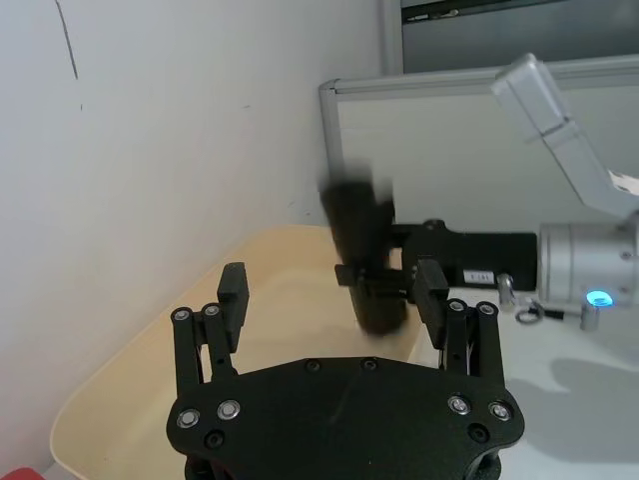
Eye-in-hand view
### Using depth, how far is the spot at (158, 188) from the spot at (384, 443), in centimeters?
41.2

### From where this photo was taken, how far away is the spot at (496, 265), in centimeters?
29.8

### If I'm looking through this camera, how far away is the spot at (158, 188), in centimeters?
44.2

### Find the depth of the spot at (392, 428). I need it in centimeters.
10.2

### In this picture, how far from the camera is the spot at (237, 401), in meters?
0.110

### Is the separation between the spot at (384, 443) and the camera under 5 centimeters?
No

